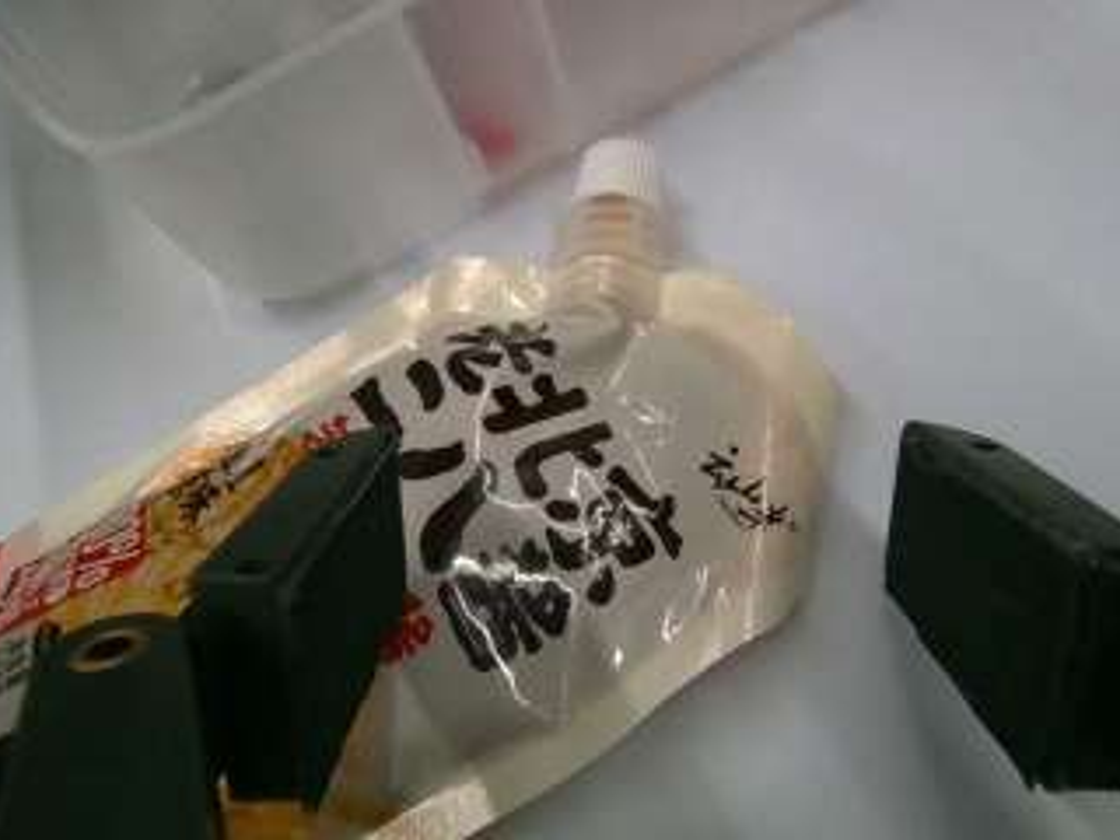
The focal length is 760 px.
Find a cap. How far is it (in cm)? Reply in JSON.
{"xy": [614, 180], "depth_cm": 13.9}
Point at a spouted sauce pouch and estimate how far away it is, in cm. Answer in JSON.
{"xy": [544, 526], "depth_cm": 10.7}
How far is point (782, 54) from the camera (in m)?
0.178
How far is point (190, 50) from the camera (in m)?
0.226
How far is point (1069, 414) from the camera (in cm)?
11.3
